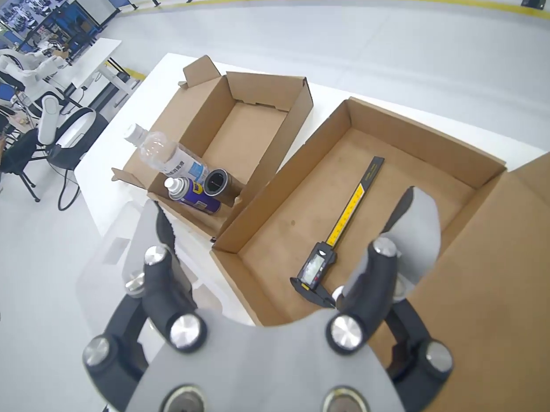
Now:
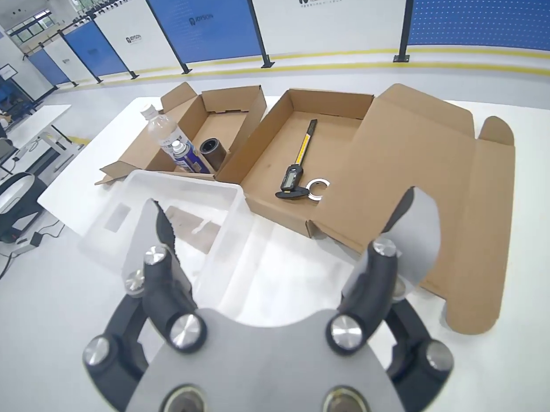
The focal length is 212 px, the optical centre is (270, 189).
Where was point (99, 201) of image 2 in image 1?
[117, 196]
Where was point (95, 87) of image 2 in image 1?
[153, 11]
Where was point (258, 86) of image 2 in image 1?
[304, 77]
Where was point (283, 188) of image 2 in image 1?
[301, 279]
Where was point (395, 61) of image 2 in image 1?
[524, 4]
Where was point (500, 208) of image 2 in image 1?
out of view
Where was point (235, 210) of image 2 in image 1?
hidden
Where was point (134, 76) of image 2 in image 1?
out of view
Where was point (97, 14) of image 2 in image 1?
out of view
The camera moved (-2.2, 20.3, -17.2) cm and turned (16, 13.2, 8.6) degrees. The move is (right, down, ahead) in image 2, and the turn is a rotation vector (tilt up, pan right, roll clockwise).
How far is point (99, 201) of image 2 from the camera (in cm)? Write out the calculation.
Same point in image 1: (117, 196)
Lens distortion: too large to triangulate
Depth by eye ≈ 60.7 cm
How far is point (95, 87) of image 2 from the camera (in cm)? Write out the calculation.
Same point in image 1: (153, 11)
Lens distortion: too large to triangulate
Depth by eye ≈ 444.3 cm
